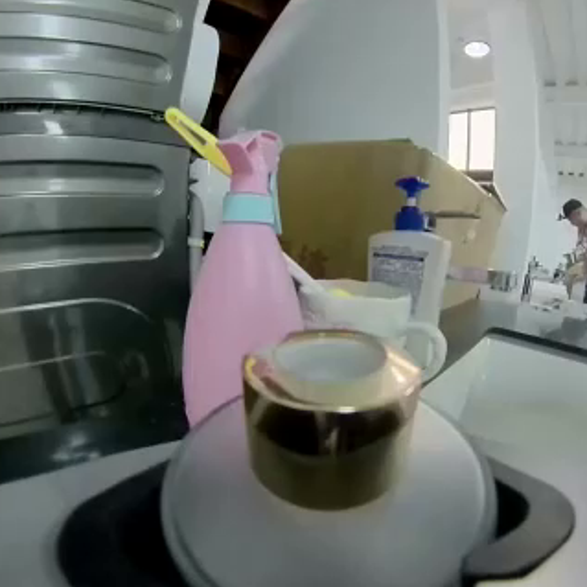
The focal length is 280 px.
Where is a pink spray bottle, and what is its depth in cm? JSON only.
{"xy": [238, 295], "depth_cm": 14.6}
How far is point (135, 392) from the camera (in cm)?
39.6
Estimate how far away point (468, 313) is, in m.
0.58
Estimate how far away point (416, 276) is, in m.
0.27
